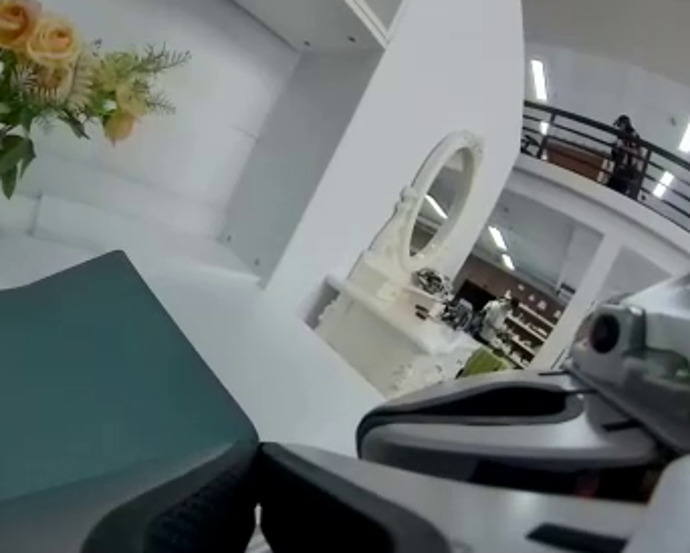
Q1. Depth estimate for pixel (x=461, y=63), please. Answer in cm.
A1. It's about 110.0 cm away.

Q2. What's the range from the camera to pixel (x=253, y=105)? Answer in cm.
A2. Looks like 61.9 cm.

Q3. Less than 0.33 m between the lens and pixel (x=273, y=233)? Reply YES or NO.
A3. NO

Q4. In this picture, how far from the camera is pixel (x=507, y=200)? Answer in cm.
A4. It's about 436.5 cm away.

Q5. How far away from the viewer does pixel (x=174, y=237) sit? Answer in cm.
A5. The depth is 53.2 cm.

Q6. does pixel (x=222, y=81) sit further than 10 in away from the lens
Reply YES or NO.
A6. YES

